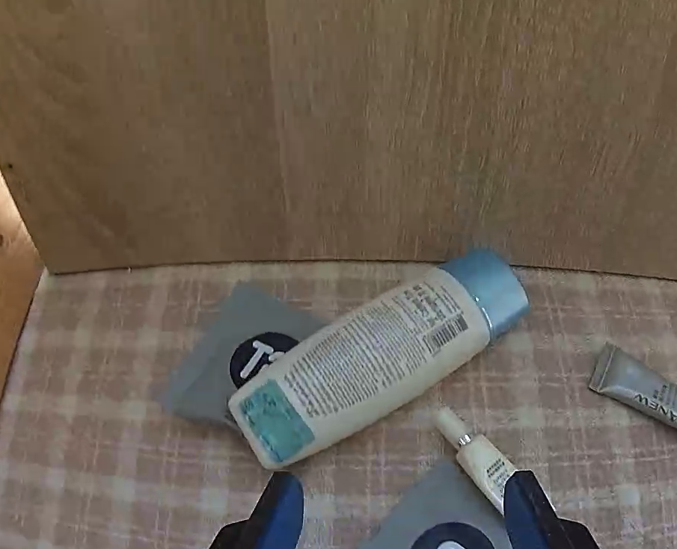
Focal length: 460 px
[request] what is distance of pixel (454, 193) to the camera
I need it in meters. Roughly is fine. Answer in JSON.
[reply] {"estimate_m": 0.20}
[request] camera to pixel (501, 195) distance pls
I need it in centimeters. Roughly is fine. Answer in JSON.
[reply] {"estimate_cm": 20}
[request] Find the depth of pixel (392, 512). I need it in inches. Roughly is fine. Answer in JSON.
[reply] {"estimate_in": 7}
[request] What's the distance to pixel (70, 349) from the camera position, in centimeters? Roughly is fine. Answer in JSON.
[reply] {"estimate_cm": 23}
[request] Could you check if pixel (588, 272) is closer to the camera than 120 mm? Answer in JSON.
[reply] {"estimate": false}
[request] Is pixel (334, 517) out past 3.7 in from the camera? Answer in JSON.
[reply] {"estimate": true}
